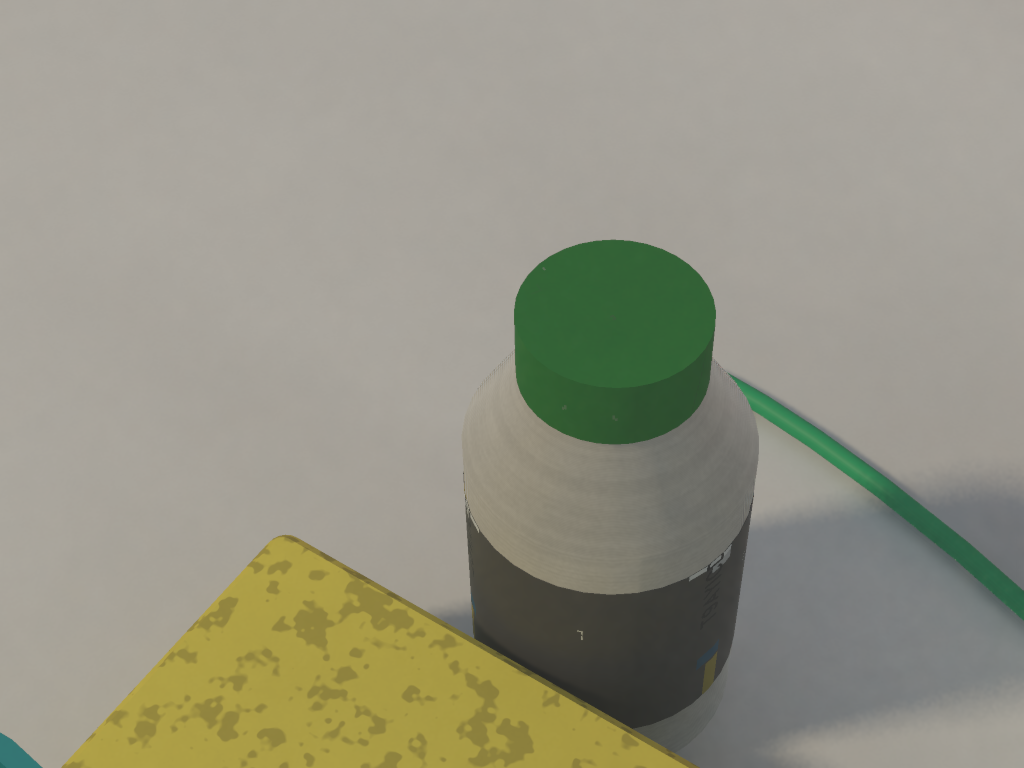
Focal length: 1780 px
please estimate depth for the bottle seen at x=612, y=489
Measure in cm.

roughly 26.8 centimeters

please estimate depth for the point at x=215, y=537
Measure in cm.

roughly 35.8 centimeters

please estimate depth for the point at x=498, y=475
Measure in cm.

roughly 27.6 centimeters

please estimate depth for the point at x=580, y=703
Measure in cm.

roughly 29.1 centimeters

